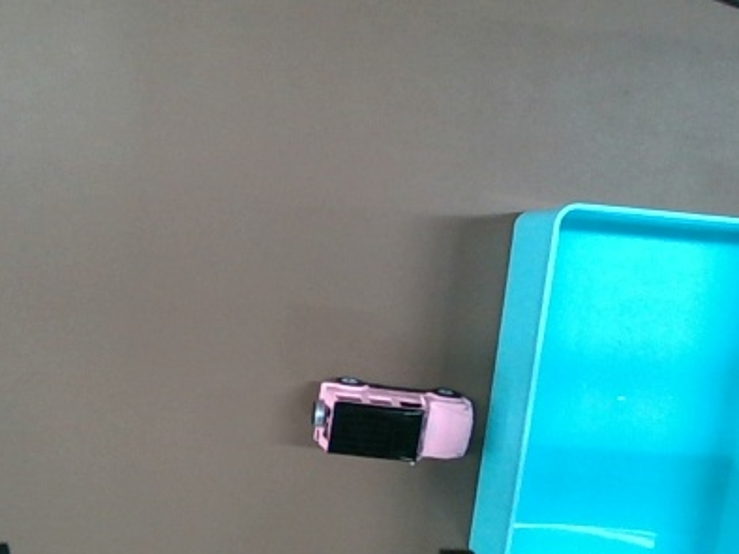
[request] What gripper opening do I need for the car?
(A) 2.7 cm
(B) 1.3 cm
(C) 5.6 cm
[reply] C
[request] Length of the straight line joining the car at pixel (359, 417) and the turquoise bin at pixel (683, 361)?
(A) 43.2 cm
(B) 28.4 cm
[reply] B
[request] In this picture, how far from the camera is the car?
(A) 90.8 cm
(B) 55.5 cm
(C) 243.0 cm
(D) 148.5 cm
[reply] B
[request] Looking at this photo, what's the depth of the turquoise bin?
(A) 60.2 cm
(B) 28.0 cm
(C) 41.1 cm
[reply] A
